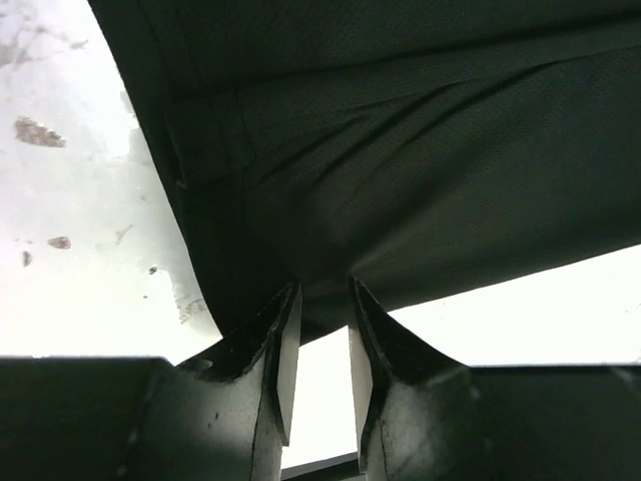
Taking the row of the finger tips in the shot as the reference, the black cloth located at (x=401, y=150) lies above it.
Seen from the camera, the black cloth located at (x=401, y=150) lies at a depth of 5.0 inches.
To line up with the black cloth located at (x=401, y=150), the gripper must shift right.
